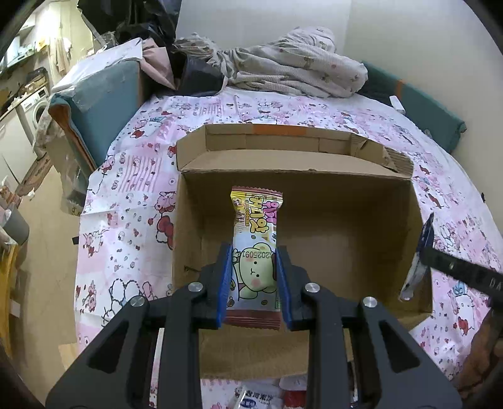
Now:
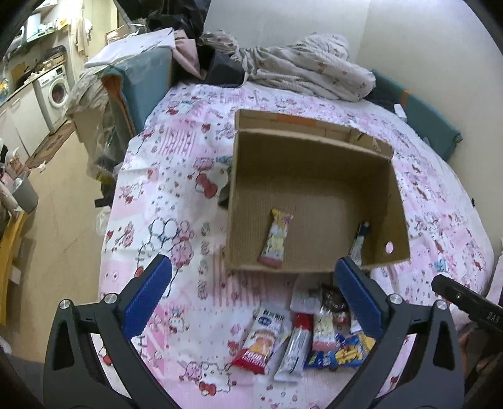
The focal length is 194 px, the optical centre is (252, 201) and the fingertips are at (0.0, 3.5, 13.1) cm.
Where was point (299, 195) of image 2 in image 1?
[284, 239]
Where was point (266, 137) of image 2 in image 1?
[224, 174]
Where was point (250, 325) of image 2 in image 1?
[232, 404]
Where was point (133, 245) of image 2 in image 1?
[96, 310]
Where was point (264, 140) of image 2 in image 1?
[223, 179]
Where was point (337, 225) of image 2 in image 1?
[337, 274]
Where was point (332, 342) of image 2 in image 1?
out of view
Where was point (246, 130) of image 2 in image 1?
[196, 168]
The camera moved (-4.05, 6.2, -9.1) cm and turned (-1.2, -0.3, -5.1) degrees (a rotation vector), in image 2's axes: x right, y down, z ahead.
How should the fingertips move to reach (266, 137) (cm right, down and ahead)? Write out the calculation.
Same point in image 1: (224, 174)
Lens distortion: small
Without the rotation = (224, 174) rotated by (1.2, 0.3, 5.1) degrees = (228, 168)
Shift in x = 228 - 266 = -38 px
Pixels from centre = 228 - 252 = -24 px
Depth = (focal length * move right - pixels from centre * move ahead) / shift = (194 * (-4.05) - (-24) * (-9.1)) / (-38) = (-785.7 - 218.4) / (-38) = -1004.1 / (-38) = 26.4 cm
Right of the camera: about 1.9 cm
Down from the camera: about -9.0 cm
From the fingertips = (right, down, depth) - fingertips = (1.9, -9.0, 26.4) - (0.0, 3.5, 13.1) = (1.9, -12.5, 13.3) cm
Would the fingertips close on that exact spot? no
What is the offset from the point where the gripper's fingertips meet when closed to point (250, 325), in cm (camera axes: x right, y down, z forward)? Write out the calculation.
Same point in image 1: (232, 404)
Lens distortion: too large to triangulate
Estimated depth: about 22.9 cm
Right of the camera: about -0.3 cm
Down from the camera: about 17.1 cm
From the fingertips = (right, down, depth) - fingertips = (-0.3, 17.1, 22.9) - (0.0, 3.5, 13.1) = (-0.3, 13.6, 9.8) cm
Would the fingertips close on that exact spot? no
